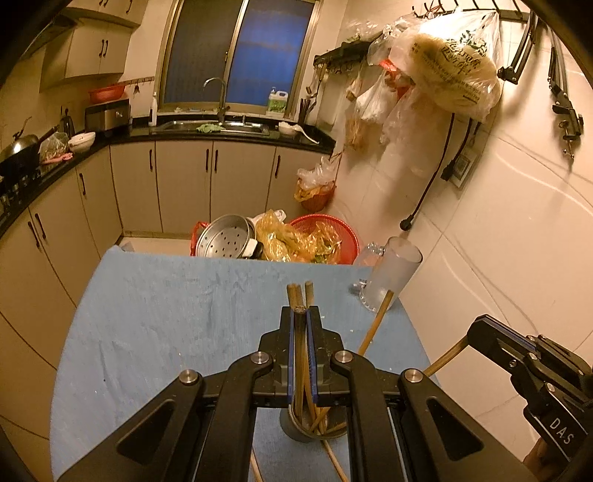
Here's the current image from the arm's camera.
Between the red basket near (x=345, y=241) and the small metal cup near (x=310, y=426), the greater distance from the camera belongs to the red basket.
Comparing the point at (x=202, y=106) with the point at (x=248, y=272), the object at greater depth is the point at (x=202, y=106).
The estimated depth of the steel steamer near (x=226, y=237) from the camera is 82.3cm.
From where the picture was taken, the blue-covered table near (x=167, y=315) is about 33.6cm away.
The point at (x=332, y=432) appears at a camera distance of 18.5cm.
